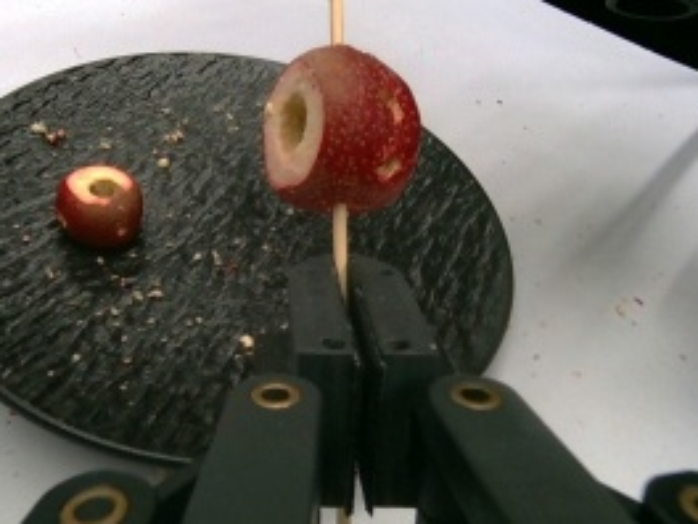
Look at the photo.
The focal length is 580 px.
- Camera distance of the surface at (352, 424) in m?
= 0.081
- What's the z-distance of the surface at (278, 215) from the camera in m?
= 0.227
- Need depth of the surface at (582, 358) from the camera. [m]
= 0.226
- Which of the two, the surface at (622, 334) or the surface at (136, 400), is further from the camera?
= surface at (622, 334)
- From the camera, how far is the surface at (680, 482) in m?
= 0.063
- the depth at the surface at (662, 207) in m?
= 0.314
